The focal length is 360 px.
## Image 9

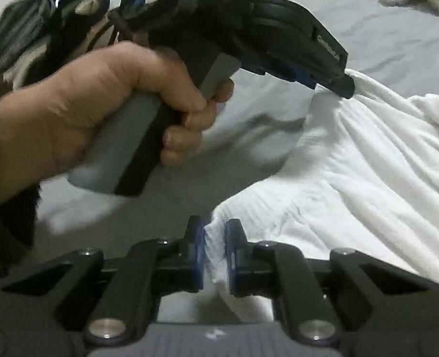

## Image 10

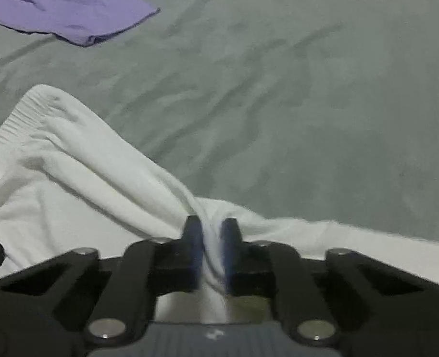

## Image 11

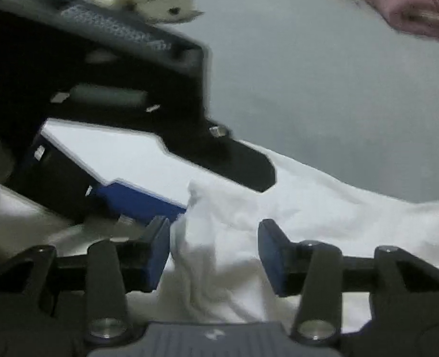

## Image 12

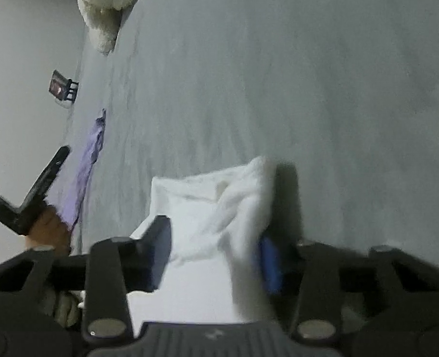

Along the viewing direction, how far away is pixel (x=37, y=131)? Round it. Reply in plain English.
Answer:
The estimated depth of pixel (x=37, y=131) from the camera is 175 centimeters.
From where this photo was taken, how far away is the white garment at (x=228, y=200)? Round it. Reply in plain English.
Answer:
The z-distance from the camera to the white garment at (x=228, y=200) is 15 centimeters.
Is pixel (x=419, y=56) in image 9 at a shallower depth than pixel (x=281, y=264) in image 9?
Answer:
nope
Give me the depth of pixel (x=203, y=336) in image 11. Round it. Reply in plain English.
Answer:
The camera's distance to pixel (x=203, y=336) in image 11 comes out to 6 centimeters.
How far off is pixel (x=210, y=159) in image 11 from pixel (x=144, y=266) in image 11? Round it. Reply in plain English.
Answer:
Between pixel (x=144, y=266) in image 11 and pixel (x=210, y=159) in image 11, the distance is 5 centimeters.
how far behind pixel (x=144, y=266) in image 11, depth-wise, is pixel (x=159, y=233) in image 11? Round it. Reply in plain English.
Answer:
Compared with pixel (x=144, y=266) in image 11, pixel (x=159, y=233) in image 11 is farther from the lens by 2 centimeters.
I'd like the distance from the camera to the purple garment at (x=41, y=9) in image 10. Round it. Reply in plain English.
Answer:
In camera coordinates, the purple garment at (x=41, y=9) in image 10 has a depth of 37 centimeters.
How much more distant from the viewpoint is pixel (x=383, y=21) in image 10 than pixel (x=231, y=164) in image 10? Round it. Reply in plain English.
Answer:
Depth-wise, pixel (x=383, y=21) in image 10 exceeds pixel (x=231, y=164) in image 10 by 10 centimeters.
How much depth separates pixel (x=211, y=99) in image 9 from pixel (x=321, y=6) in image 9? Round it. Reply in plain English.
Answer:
Taking pixel (x=211, y=99) in image 9 as the reference, pixel (x=321, y=6) in image 9 is farther away by 34 centimeters.
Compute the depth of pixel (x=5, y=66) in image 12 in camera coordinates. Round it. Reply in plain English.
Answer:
The depth of pixel (x=5, y=66) in image 12 is 173 centimeters.
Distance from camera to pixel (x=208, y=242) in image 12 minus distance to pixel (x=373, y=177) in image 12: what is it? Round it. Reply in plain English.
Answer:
The depth of pixel (x=208, y=242) in image 12 exceeds that of pixel (x=373, y=177) in image 12 by 5 centimeters.
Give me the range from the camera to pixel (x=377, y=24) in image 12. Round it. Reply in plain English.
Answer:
The camera's distance to pixel (x=377, y=24) in image 12 comes out to 12 centimeters.
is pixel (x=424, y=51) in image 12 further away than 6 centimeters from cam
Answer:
yep
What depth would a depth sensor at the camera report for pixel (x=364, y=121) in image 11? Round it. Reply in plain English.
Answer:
The depth of pixel (x=364, y=121) in image 11 is 34 centimeters.
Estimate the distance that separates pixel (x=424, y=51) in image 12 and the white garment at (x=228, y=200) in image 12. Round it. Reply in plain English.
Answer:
The distance of pixel (x=424, y=51) in image 12 from the white garment at (x=228, y=200) in image 12 is about 10 centimeters.
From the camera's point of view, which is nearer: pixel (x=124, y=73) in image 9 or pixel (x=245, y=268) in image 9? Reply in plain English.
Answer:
Looking at pixel (x=124, y=73) in image 9 and pixel (x=245, y=268) in image 9, the camera sits closer to pixel (x=245, y=268) in image 9.
